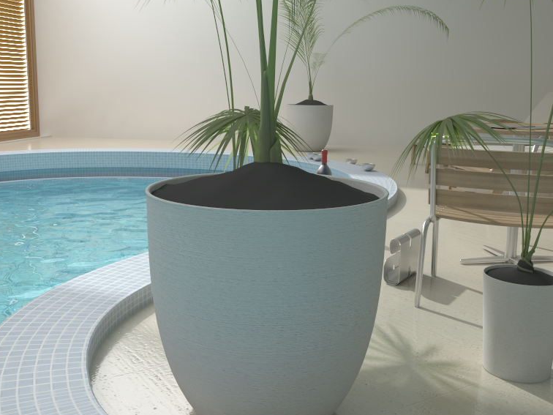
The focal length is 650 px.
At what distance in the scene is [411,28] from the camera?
31.2 ft

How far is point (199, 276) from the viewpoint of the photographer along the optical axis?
1.54 metres

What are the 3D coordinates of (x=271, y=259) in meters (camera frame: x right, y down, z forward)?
(-0.01, 0.12, 1.49)

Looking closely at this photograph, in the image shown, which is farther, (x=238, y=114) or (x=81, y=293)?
(x=81, y=293)

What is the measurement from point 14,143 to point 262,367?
913 centimetres

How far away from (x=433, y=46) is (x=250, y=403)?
8.68m

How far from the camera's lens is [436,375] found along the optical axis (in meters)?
2.14

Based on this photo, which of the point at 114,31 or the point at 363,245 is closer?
the point at 363,245

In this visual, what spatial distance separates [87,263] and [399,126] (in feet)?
21.4

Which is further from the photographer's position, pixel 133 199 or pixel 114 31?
pixel 114 31

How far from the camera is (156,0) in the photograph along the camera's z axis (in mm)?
10201

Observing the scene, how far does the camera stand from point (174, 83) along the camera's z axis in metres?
10.4

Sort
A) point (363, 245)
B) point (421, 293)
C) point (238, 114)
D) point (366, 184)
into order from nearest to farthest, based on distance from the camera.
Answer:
point (363, 245) < point (366, 184) < point (238, 114) < point (421, 293)

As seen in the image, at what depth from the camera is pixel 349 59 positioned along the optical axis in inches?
384

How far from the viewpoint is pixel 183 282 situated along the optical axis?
157cm

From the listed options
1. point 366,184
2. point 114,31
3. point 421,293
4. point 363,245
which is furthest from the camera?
point 114,31

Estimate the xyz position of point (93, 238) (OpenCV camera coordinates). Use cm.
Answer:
(-141, 24, 494)

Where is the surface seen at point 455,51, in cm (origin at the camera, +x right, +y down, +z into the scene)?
(258, -225, 944)

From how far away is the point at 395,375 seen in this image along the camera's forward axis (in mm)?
2135

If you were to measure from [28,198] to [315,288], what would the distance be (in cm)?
571

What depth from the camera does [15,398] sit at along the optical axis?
175cm

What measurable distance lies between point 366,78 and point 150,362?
8162mm

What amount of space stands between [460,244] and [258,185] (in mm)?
2511
